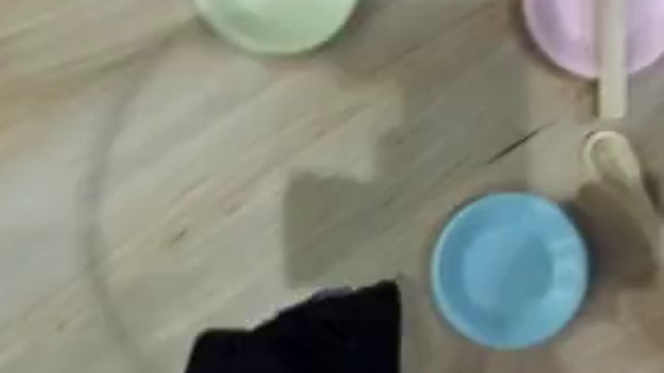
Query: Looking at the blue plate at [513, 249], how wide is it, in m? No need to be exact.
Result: 0.08m
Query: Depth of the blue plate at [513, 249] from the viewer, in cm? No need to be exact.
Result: 38cm
